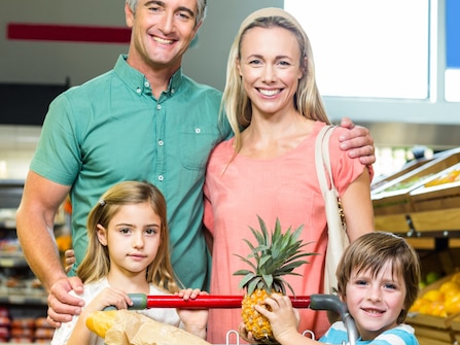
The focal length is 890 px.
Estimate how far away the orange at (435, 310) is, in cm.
430.1
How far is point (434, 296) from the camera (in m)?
4.570
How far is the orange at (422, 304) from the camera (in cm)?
458.6
